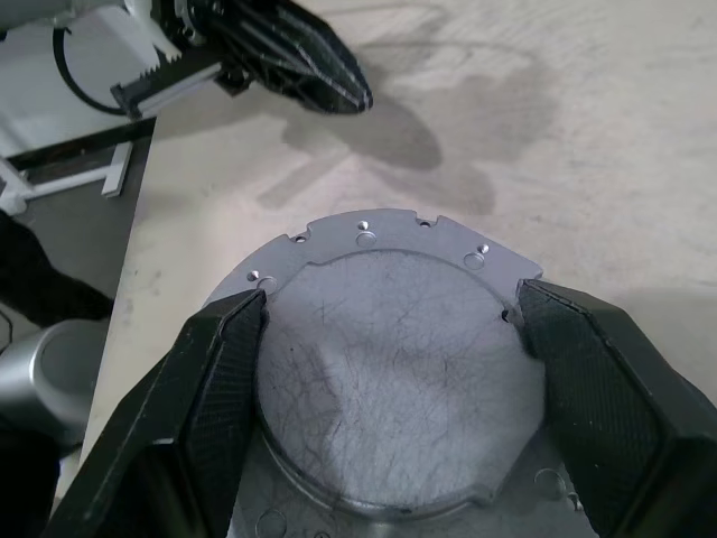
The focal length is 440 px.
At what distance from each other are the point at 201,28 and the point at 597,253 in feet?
0.602

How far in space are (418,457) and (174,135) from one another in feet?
0.809

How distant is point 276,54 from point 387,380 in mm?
132

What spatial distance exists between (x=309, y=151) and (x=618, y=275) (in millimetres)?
149

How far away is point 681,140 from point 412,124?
114mm

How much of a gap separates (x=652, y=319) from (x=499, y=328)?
80mm

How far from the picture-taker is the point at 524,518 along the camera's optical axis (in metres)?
0.076

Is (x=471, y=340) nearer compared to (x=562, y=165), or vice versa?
(x=471, y=340)

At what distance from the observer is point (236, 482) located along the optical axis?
7.7 cm

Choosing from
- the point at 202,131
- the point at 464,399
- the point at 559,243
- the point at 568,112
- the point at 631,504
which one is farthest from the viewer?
the point at 202,131

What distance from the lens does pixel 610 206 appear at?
0.552ft

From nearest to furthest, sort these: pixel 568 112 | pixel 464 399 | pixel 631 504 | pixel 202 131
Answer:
1. pixel 631 504
2. pixel 464 399
3. pixel 568 112
4. pixel 202 131

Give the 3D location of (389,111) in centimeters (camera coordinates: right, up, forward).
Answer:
(1.8, 8.3, 23.1)

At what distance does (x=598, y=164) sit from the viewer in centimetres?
18.1

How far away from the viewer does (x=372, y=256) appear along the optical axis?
0.109m

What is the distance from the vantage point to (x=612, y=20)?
0.232 meters

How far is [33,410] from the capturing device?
323mm

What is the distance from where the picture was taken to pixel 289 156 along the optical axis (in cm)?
22.7

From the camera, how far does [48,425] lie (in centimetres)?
33.0

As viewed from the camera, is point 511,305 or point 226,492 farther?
point 511,305

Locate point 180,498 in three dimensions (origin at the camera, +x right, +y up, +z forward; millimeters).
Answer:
(-24, -32, 60)

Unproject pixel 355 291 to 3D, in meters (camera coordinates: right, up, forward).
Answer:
(0.000, -0.005, 0.102)

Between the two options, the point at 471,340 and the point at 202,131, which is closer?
the point at 471,340
